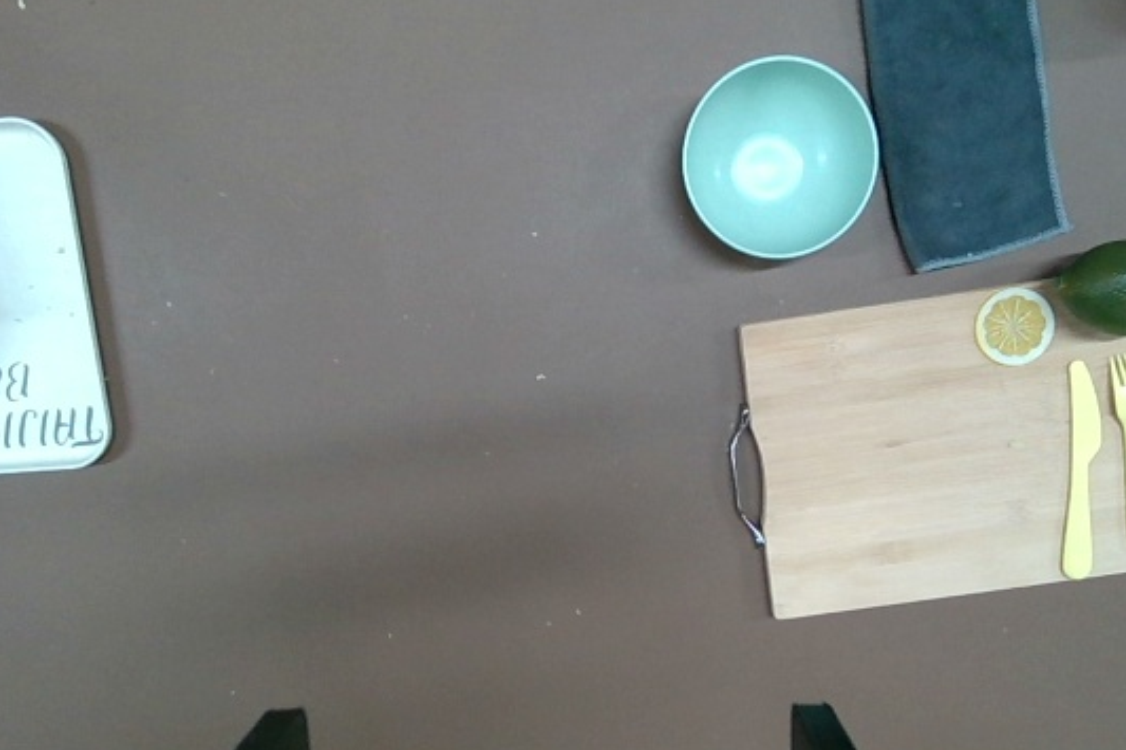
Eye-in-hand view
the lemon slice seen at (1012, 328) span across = 2.3 in
